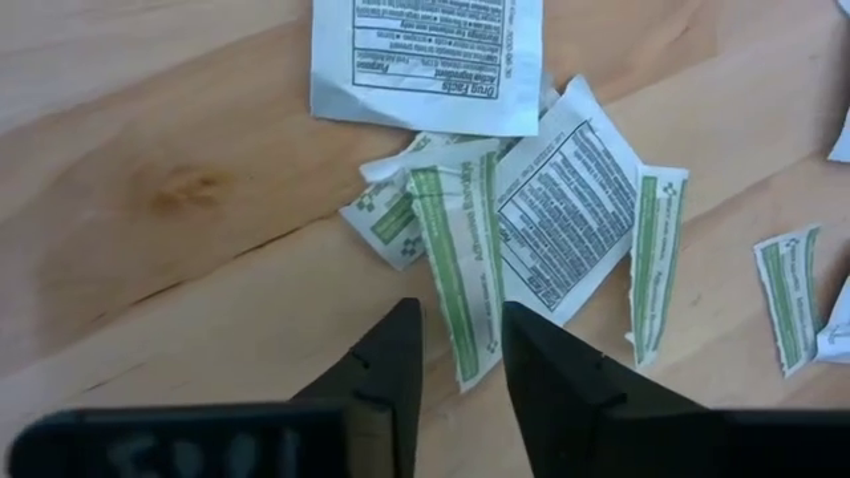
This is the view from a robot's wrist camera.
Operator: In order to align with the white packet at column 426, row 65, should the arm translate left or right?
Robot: It's left for the white packet at column 426, row 65.
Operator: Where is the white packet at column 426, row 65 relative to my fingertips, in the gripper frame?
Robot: Move 1.1 cm left, 6.0 cm up and 0.7 cm forward.
